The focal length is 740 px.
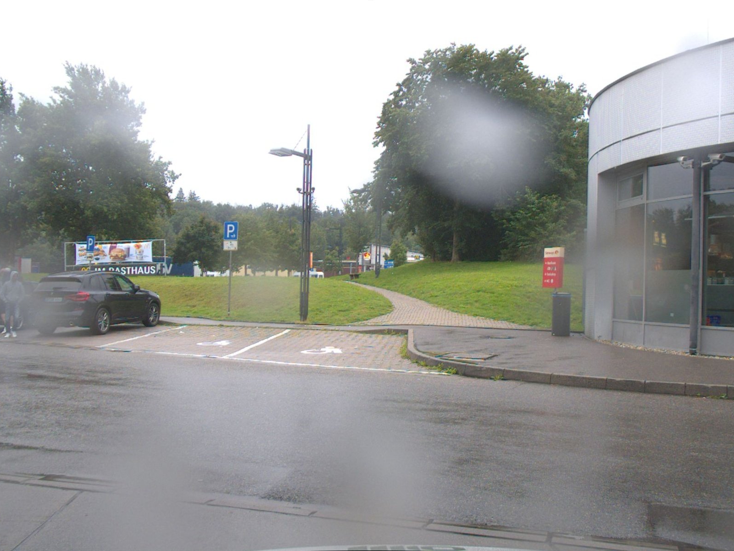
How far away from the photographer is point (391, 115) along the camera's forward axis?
136 feet

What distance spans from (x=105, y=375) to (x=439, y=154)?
39002 mm

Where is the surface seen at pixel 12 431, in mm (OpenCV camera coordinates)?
(-3483, 1461, 7285)

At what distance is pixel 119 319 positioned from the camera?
21064 millimetres

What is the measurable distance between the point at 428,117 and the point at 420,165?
9.52ft

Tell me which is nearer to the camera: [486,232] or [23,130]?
[486,232]

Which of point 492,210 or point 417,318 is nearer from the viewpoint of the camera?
point 417,318

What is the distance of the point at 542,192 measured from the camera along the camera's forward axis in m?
43.4

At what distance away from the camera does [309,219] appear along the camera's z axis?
76.4 feet

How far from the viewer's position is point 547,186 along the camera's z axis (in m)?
43.0

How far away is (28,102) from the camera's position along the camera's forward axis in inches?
1909

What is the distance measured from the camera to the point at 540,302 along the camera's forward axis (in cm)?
2807

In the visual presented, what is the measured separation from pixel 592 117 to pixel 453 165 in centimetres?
2375

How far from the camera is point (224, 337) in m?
19.0

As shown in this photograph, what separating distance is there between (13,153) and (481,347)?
163 feet

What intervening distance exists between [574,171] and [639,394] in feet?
108

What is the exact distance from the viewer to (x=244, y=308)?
27.4 meters

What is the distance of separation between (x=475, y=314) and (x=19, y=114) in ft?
144

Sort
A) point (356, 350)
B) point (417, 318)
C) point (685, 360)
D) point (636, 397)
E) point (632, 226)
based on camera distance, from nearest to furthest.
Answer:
point (636, 397)
point (685, 360)
point (356, 350)
point (632, 226)
point (417, 318)

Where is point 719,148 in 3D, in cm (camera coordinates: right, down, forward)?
(654, -225, 1374)

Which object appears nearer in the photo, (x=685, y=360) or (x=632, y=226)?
(x=685, y=360)

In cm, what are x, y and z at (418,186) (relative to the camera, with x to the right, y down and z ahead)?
(324, -540, 4698)

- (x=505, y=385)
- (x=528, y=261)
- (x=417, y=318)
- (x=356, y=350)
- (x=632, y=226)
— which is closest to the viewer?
(x=505, y=385)
